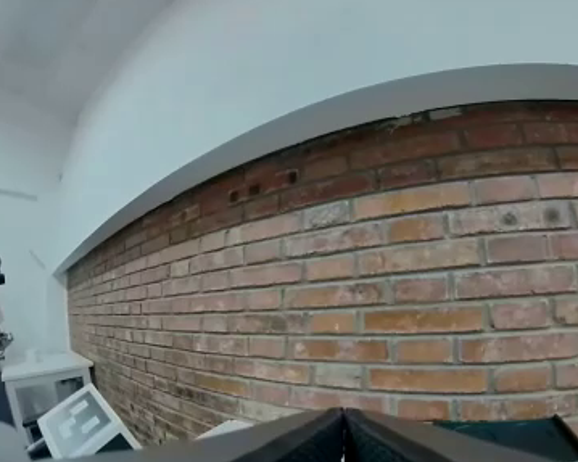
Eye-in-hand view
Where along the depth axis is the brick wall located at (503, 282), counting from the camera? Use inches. 12.4 in
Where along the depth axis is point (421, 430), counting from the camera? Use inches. 2.4 in
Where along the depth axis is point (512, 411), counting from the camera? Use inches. 9.3 in
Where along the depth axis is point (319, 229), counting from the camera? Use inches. 21.6 in
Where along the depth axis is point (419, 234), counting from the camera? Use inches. 16.7 in
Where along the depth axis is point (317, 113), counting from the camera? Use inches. 18.8 in
